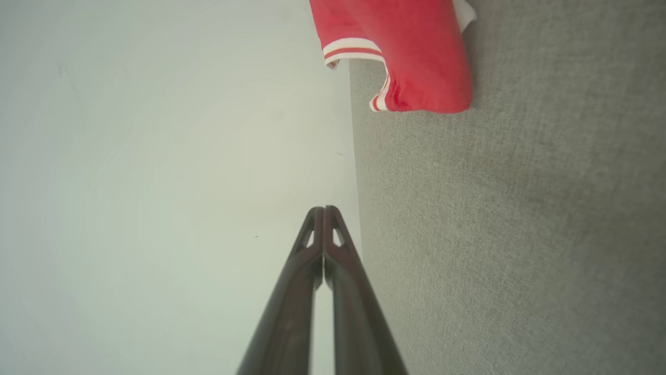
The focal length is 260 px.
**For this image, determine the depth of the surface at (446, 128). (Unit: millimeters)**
Its depth is about 141 mm.

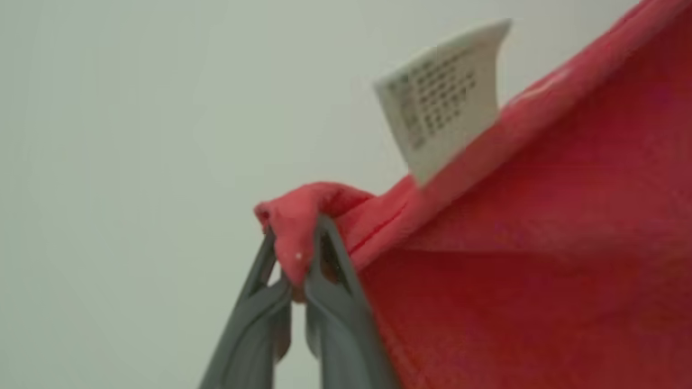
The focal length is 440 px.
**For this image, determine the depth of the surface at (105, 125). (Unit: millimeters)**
Its depth is about 407 mm.

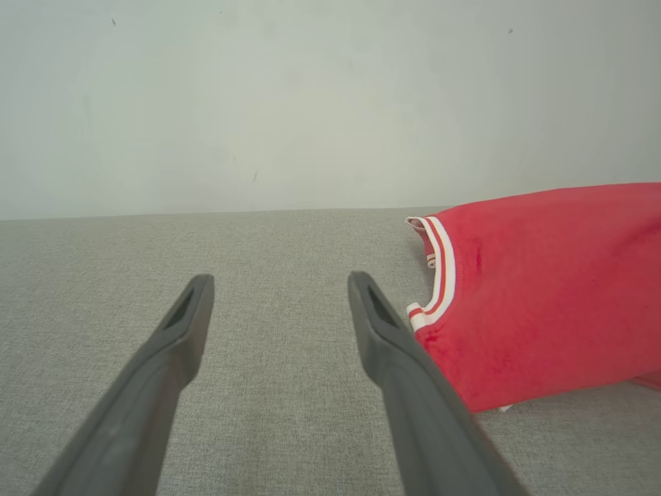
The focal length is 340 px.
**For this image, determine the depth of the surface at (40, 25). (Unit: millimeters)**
Its depth is about 459 mm.

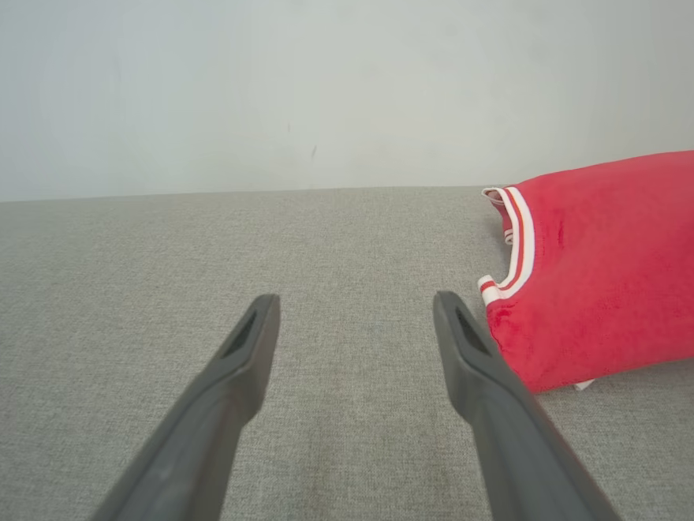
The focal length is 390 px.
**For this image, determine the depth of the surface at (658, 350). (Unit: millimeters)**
Its depth is about 156 mm.

